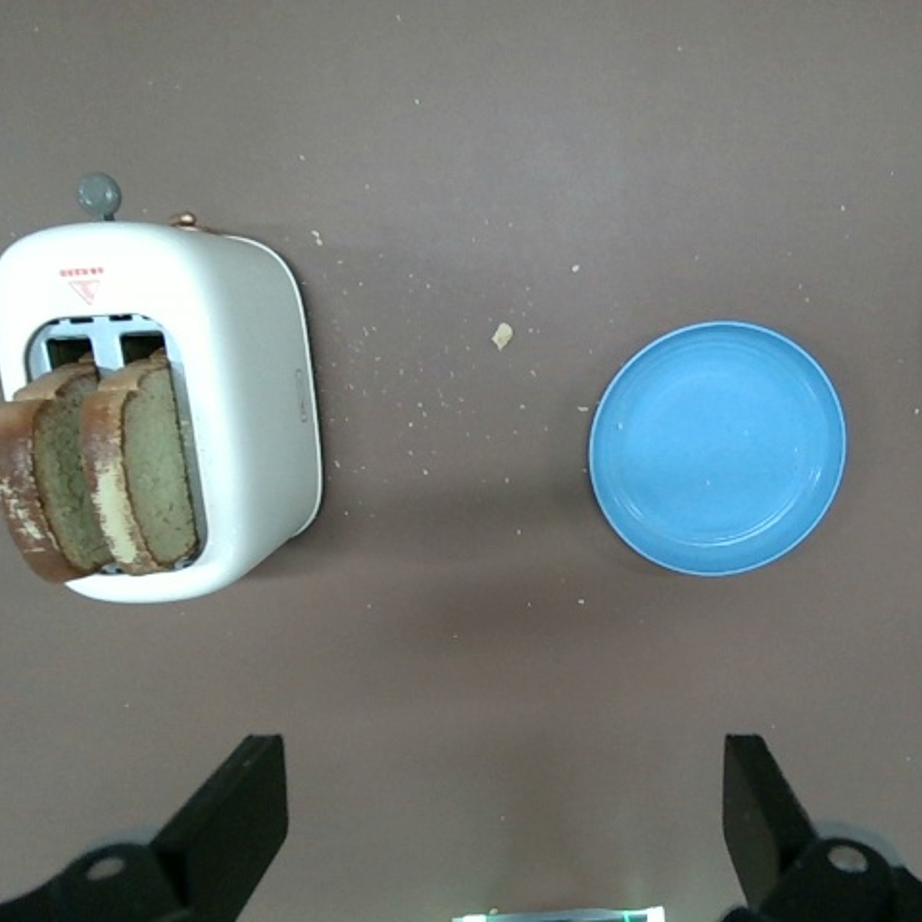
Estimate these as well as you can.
Which is nearer the gripper, the toaster or the toasted slice near (131,423)?
The toasted slice.

Work out how the tool tip must move in its own frame to touch the bread slice near (33,431). (in cm)
Left by 24.2 cm, up by 6.3 cm, forward by 19.9 cm.

